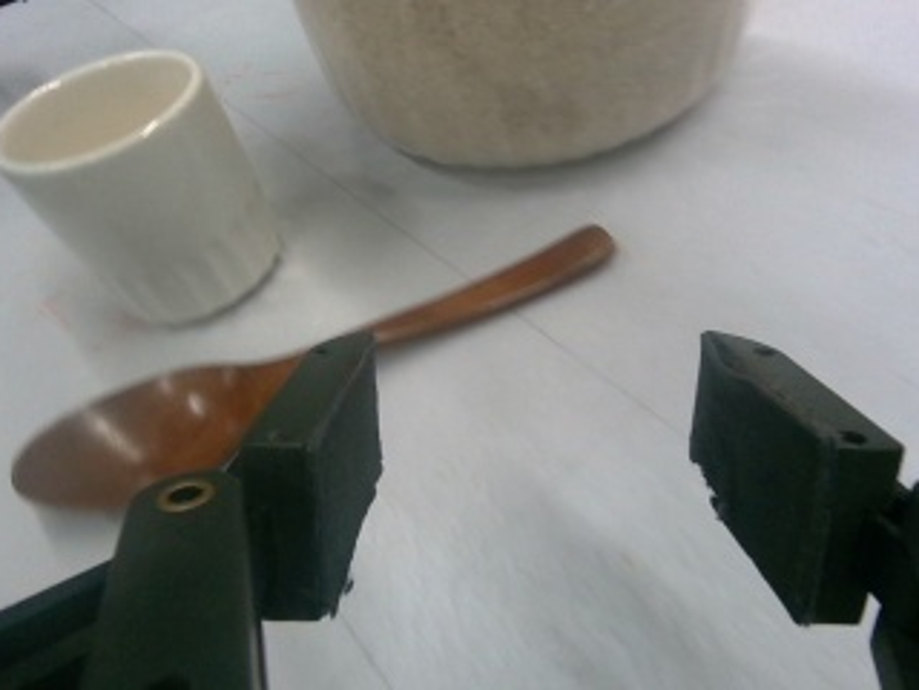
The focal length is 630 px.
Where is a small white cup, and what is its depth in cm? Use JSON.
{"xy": [116, 150], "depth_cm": 16.3}
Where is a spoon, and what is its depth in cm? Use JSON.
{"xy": [168, 426], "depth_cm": 18.2}
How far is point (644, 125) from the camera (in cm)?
21.3
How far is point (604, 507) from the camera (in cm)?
15.3
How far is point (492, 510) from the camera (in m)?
0.158
